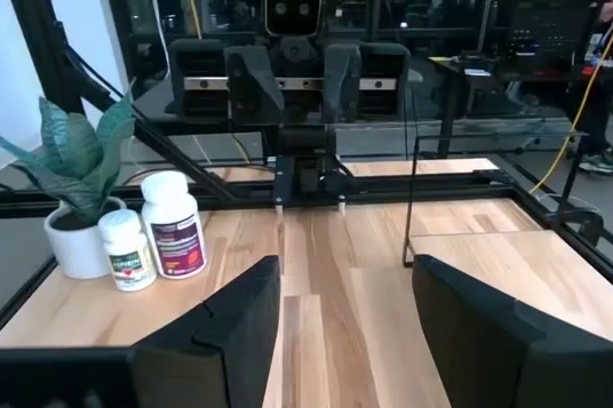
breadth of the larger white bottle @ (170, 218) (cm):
6
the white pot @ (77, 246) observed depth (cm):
46
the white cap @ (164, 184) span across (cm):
5
